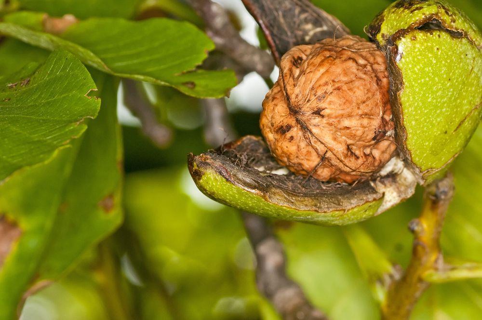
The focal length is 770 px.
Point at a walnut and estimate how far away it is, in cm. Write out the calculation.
Location: (330, 111)
Opposite edges: (326, 180), (335, 40)
Apparent span = sqrt((335 - 326)^2 + (180 - 40)^2) = 140 px
Real span: about 3.4 cm
Depth = focal length * real span / apparent span = 770 * 3.4 / 140 = 18.7 cm
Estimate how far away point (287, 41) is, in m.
0.200
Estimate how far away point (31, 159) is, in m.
0.168
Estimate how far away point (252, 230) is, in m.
0.233
